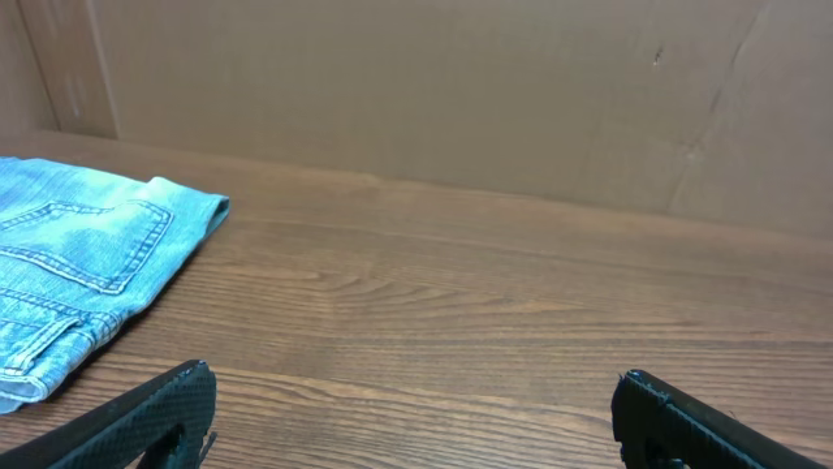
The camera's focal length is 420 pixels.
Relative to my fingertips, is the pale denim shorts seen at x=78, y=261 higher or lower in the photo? Higher
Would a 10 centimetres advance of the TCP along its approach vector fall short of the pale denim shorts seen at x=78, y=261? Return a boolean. True
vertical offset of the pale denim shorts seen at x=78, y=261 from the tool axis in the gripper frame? Down by 8.5 centimetres
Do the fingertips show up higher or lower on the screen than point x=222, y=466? Higher
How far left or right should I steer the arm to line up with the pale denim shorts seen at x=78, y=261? Left by 25.8 centimetres
